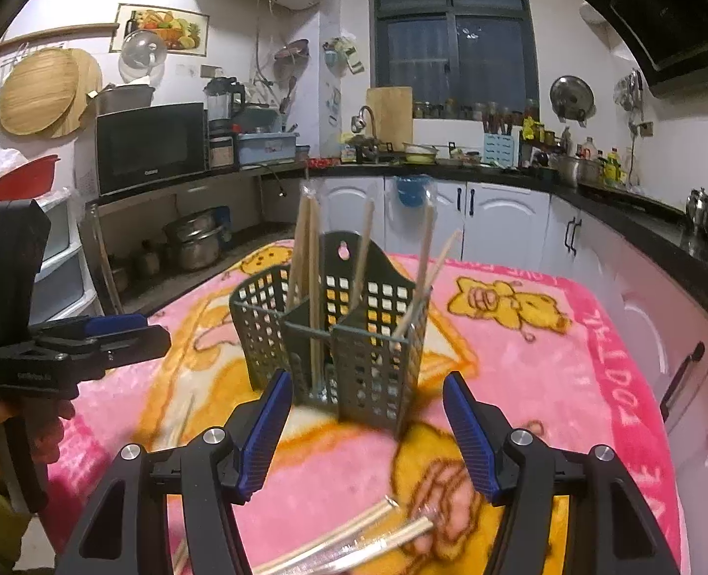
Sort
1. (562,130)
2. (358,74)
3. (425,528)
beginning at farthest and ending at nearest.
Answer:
(358,74)
(562,130)
(425,528)

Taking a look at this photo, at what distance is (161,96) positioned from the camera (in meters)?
0.985

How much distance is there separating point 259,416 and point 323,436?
19.4 centimetres

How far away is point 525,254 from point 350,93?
1.575 meters

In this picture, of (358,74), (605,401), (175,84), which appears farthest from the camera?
(358,74)

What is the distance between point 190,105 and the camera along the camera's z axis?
2.535 feet

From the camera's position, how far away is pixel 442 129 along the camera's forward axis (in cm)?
169.3

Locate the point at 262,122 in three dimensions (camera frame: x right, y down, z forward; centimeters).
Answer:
(-49.0, -88.0, 139.4)

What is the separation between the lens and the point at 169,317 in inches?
18.46

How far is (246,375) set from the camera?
0.333m

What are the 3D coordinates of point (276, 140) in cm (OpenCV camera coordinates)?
(-39.3, -74.2, 136.7)

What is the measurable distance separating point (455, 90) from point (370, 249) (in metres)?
2.000

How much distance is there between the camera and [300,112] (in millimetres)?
1731

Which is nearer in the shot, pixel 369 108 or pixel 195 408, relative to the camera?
pixel 195 408

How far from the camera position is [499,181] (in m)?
1.216

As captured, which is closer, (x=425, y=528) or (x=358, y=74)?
(x=425, y=528)

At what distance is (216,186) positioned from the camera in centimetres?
145.8

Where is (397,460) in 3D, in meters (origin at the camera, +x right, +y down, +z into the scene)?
(0.036, 0.147, 0.226)

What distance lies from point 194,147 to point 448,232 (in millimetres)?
1174

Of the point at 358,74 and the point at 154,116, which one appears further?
the point at 358,74

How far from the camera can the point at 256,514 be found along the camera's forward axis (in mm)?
177

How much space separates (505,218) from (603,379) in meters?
1.154

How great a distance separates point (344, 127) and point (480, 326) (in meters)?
1.965
